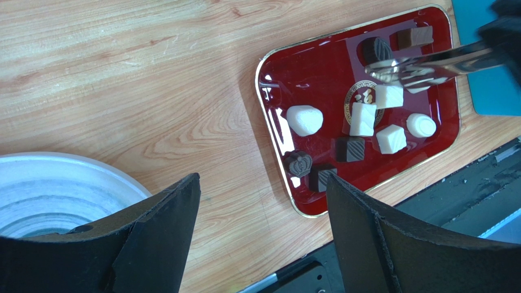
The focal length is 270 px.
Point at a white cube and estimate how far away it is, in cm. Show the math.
Pixel: (389, 96)
Edge pixels: (375, 97), (403, 95)
Span in pixels = sqrt((403 - 375)**2 + (97 - 95)**2) = 28 px
Real span ~ 2.9 cm
Depth = focal length * real span / span in pixels = 270 * 2.9 / 28 = 28.0 cm
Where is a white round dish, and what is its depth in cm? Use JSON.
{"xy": [49, 189], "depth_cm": 19.4}
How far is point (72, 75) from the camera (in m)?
0.197
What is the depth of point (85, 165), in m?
0.186
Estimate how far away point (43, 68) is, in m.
0.190
